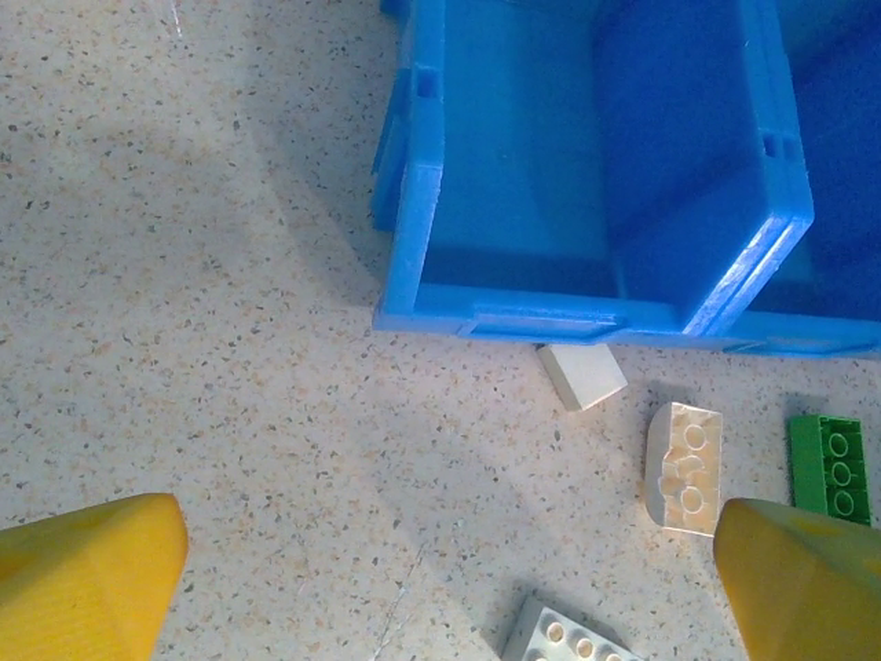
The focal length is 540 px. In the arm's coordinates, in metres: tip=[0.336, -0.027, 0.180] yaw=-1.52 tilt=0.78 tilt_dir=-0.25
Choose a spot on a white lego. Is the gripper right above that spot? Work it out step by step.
White lego: at (683, 448)
Spot straight below the gripper: (347, 493)
Gap right in the picture ≈ 0.169 m
Gap up in the picture ≈ 0.022 m
Picture right, in the arm's axes = (cos(yaw), sin(yaw)) = (cos(-1.52), sin(-1.52)) = (0.051, -0.999)
Picture up, in the arm's axes = (-sin(yaw), cos(yaw)) = (0.999, 0.051)
Move = gap right × picture right + gap up × picture up = 0.169 × (0.051, -0.999) + 0.022 × (0.999, 0.051) = (0.031, -0.168) m
Target = tip + move = (0.336, -0.027) + (0.031, -0.168) = (0.367, -0.195) m
Length of the move = √(0.031² + (-0.168)²) = 0.171 m
Lined up (within 0.02 m)? 0.171 ≥ 0.02, so no
